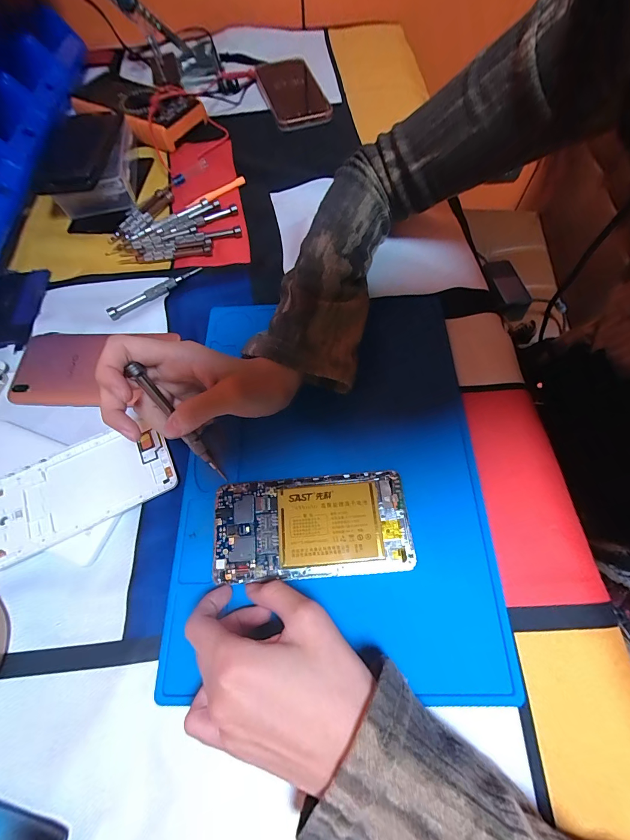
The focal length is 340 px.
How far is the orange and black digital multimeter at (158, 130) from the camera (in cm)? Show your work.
Edges: (130, 129), (208, 116)
True span across the view ≈ 10.7 cm
Span in the image = √((208 − 130)² + (129 − 116)²) = 79 px
Distance = focal length × true span / span in the image = 340 × 10.7 / 79 = 46.1 cm
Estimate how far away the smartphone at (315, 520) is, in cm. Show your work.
Edges: (213, 541), (409, 525)
True span across the view ≈ 14.4 cm
Span in the image = √((409 − 213)² + (541 − 525)²) = 197 px
Distance = focal length × true span / span in the image = 340 × 14.4 / 197 = 24.9 cm
